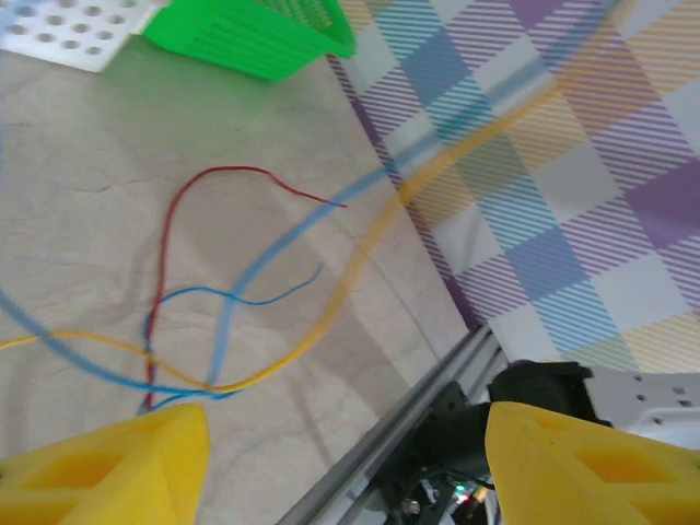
Operator: Which side of centre would the white perforated plastic basket at pixel (x=77, y=33) appear on in a copy of this photo wrongly mirrored left-to-right once, left or right?
Robot: right
Operator: To retreat from the white perforated plastic basket at pixel (x=77, y=33), should a gripper at the image's centre head right or left in the picture?
Robot: right
